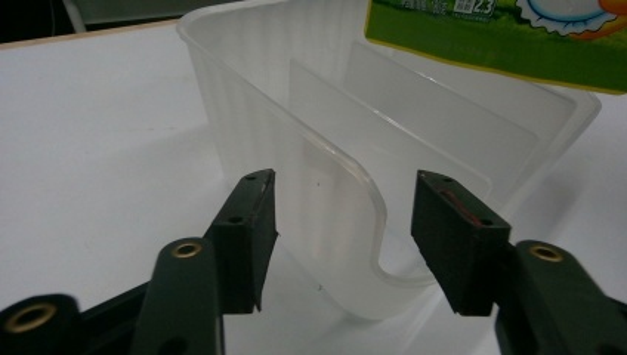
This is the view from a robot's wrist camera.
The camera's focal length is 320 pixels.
For my depth test, please say which of the surface at 592,246 and the curved tub wall at 355,184 is the farther object.
Answer: the surface at 592,246
How far away from the viewer does the surface at 472,56 sit (meters)?
Answer: 0.184m
depth from camera for the surface at 441,76
Answer in meters.
Answer: 0.214m
Compare the depth of the surface at 144,240 and the surface at 507,314; which is closer to the camera?
Answer: the surface at 507,314
At what distance from the camera does the surface at 329,336 appear (meters)?
Answer: 0.139m
Distance of the surface at 58,238 from the lens (meters)?
Answer: 0.160m
